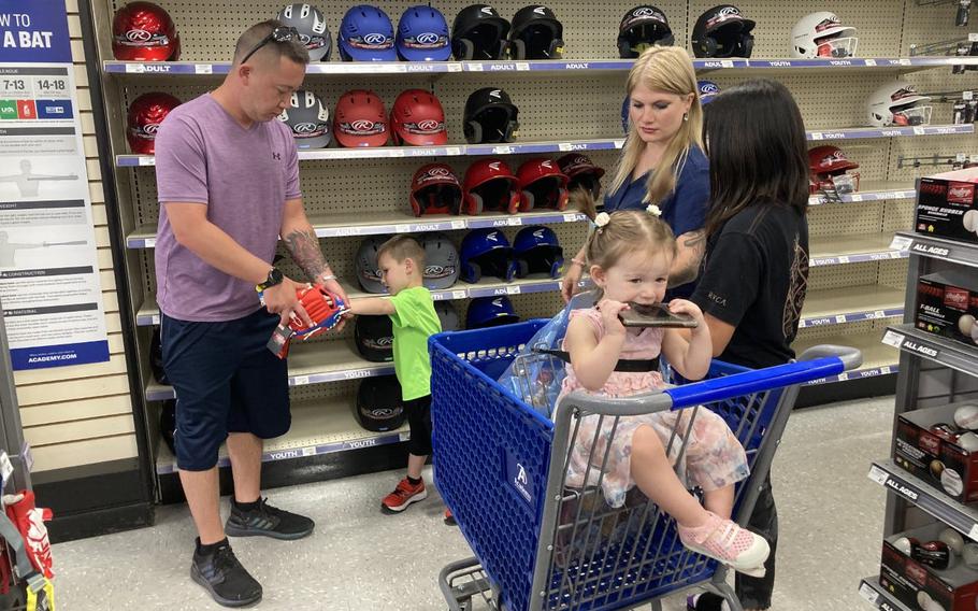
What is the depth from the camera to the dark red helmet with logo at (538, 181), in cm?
381.4
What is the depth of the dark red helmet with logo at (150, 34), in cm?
308.6
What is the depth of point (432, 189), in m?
3.715
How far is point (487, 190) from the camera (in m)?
3.719
